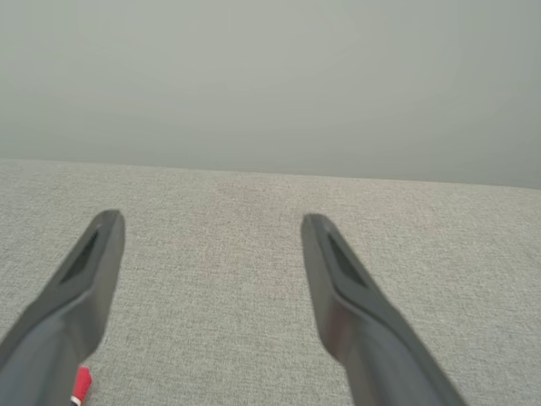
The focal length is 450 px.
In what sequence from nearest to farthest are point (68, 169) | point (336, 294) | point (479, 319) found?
point (336, 294) < point (479, 319) < point (68, 169)

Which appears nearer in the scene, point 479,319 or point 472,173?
point 479,319

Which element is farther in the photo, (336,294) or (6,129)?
(6,129)

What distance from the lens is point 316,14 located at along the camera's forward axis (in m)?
0.56

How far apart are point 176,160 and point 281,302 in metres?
0.45

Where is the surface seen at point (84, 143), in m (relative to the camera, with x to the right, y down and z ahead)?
(-0.311, -0.099, 0.711)

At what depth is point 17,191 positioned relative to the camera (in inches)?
15.83

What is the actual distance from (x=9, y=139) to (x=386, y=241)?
66.6 cm

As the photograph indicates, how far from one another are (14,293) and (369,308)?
0.925 ft

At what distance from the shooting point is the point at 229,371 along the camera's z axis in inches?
10.02

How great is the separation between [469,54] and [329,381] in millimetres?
471

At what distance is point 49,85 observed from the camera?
659 millimetres

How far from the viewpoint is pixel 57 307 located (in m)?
0.07

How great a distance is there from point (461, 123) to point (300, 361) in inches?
18.41

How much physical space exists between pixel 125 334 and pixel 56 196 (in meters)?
0.19

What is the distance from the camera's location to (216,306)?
295 mm

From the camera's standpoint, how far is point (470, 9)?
0.55m

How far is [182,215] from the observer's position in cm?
38.3

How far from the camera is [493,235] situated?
0.40 meters

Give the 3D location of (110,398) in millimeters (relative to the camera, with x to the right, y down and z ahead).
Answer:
(-86, 105, 233)

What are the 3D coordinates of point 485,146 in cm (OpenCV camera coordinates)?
(28.1, -7.5, 63.8)

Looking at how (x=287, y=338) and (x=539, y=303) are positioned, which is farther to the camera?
(x=539, y=303)

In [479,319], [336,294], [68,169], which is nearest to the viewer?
[336,294]
